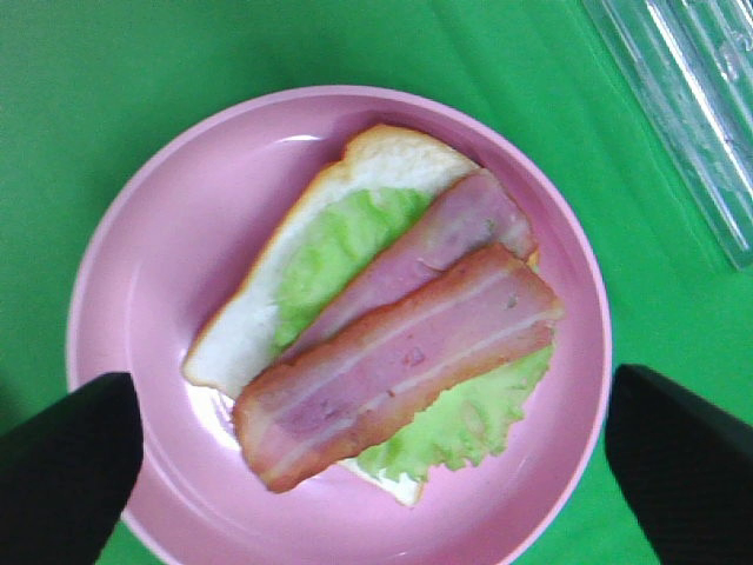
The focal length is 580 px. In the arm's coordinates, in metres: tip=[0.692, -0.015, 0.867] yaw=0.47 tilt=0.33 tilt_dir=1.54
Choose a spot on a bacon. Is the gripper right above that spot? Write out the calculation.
Bacon: pixel (331, 403)
Spot straight below the gripper: (325, 321)
Offset right in the picture ≈ 0.003 m
Offset up in the picture ≈ -0.030 m
Picture right, in the arm's axes = (cos(yaw), sin(yaw)) = (cos(0.47), sin(0.47)) = (0.892, 0.453)
Picture up, in the arm's axes = (-sin(yaw), cos(yaw)) = (-0.453, 0.892)
Move = offset right × picture right + offset up × picture up = 0.003 × (0.892, 0.453) + (-0.030) × (-0.453, 0.892) = (0.016, -0.025) m
Goal = tip + move = (0.692, -0.015) + (0.016, -0.025) = (0.708, -0.040) m
Length of the move = √(0.016² + (-0.025)²) = 0.030 m
Lined up (within 0.02 m)? 0.030 ≥ 0.02, so no
